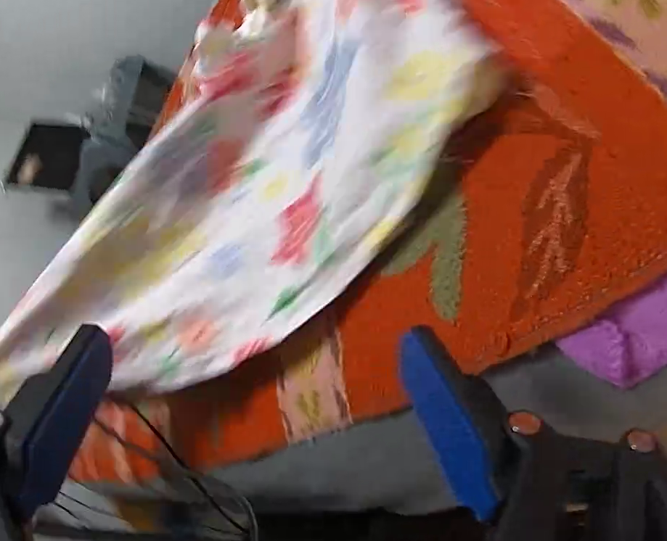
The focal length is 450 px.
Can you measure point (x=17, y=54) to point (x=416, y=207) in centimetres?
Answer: roughly 179.2 centimeters
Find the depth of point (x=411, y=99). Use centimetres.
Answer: roughly 17.6 centimeters
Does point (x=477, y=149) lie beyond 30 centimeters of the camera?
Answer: nope
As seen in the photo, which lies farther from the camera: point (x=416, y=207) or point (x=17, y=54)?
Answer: point (x=17, y=54)
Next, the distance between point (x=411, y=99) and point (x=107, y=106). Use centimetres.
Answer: roughly 125.4 centimeters
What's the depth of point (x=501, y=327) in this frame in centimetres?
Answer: roughly 13.2 centimeters
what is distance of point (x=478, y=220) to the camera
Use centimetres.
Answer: roughly 14.8 centimeters
